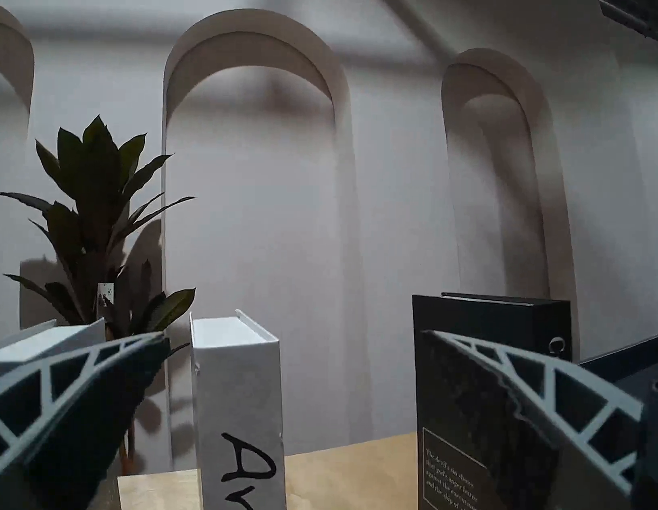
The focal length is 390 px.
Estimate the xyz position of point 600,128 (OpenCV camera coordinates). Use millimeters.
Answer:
(1714, -771, 2297)

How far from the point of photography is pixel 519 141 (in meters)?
2.29

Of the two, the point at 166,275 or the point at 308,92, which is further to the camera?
the point at 308,92

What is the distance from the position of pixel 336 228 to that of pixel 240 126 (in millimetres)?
647

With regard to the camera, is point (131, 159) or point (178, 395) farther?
point (178, 395)

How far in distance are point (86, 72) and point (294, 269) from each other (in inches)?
45.73

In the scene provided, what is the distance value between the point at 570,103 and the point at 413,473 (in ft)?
8.03

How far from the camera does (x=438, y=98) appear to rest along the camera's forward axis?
6.124ft

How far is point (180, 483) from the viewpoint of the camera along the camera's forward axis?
525 millimetres

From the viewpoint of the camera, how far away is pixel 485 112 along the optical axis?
87.33 inches

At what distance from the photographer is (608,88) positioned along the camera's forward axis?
93.86 inches

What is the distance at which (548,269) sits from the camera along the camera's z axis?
225.1cm

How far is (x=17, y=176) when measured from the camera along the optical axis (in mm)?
1356

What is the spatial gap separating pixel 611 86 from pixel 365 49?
1.87m

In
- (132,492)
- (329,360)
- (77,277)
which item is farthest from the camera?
(329,360)

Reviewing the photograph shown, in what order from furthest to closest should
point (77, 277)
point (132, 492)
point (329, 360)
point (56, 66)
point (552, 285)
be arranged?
1. point (552, 285)
2. point (329, 360)
3. point (56, 66)
4. point (77, 277)
5. point (132, 492)

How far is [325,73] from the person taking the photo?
183.1cm

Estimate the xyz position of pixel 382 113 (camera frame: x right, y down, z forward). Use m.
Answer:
(0.250, -0.643, 1.749)

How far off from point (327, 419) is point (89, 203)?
1.32 meters

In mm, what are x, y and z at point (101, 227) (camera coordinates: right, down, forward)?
(-683, -76, 1108)

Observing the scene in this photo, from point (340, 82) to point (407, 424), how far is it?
154.6 cm

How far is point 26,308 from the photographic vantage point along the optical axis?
3.992ft

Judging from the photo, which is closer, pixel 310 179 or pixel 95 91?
pixel 95 91
